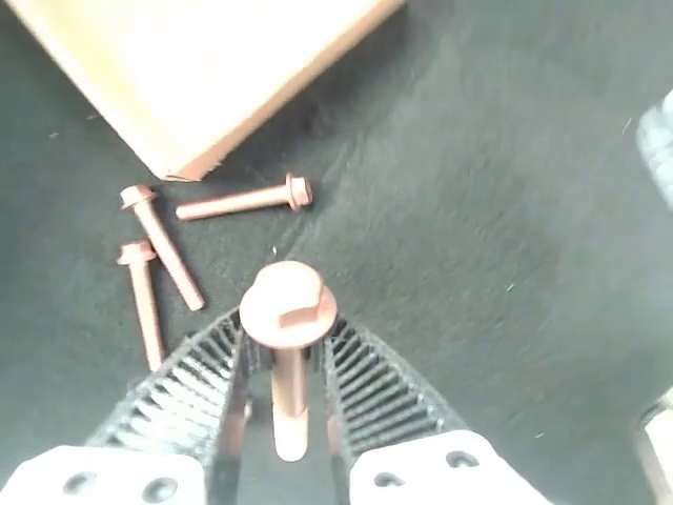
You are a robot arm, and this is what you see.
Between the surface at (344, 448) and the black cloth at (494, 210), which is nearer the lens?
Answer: the surface at (344, 448)
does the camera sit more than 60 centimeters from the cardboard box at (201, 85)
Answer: no
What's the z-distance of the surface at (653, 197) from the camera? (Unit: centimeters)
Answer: 24.3 centimeters
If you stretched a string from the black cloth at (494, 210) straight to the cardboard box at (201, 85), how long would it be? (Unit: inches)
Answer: 6.8 inches
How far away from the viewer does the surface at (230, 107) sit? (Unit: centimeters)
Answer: 25.8 centimeters
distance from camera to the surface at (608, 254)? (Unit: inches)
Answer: 9.7 inches
